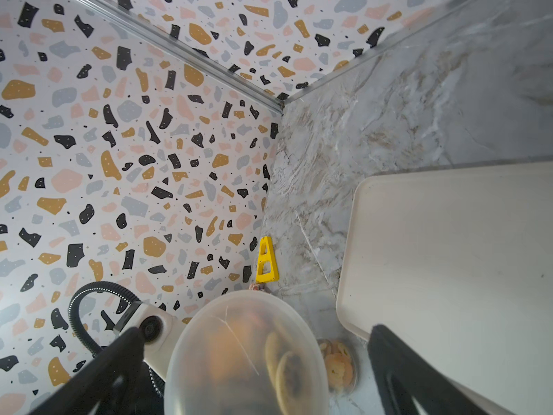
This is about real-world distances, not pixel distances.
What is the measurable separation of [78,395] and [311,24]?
662 mm

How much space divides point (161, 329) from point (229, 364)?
107mm

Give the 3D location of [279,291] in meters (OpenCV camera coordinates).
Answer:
(0.005, 0.209, 0.624)

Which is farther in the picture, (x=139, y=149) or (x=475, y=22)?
(x=139, y=149)

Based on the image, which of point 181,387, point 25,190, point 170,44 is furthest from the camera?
point 170,44

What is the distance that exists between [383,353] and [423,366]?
1.6 cm

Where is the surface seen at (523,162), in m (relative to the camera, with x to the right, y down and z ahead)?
(0.300, -0.051, 0.312)

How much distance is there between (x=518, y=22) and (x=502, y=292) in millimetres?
337

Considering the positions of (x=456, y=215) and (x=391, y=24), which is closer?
(x=456, y=215)

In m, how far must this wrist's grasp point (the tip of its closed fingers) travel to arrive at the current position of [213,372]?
0.054

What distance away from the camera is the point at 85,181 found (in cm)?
55.8

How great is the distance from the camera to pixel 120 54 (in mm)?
584

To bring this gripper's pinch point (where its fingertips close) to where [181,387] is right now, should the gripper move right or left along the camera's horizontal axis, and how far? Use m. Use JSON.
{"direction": "left", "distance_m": 0.043}

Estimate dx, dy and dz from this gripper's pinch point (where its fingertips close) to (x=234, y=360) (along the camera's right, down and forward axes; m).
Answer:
(-0.016, 0.030, 0.035)

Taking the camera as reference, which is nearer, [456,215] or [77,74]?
[456,215]

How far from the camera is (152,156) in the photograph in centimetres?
64.3

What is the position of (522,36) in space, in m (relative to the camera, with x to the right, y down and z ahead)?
(0.327, -0.213, 0.340)

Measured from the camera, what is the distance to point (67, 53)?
522 millimetres

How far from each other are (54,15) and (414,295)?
0.927 metres

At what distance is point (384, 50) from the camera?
1.727 feet

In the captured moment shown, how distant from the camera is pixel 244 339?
5.34 inches

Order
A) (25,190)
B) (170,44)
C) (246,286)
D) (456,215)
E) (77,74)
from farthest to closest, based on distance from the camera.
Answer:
1. (246,286)
2. (170,44)
3. (77,74)
4. (25,190)
5. (456,215)

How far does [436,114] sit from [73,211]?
31.75 inches

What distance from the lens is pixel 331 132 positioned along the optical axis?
0.591m

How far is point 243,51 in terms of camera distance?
64.5cm

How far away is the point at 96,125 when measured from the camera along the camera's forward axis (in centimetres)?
56.7

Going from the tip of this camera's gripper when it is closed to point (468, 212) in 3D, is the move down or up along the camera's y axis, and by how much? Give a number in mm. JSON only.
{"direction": "up", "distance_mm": 43}
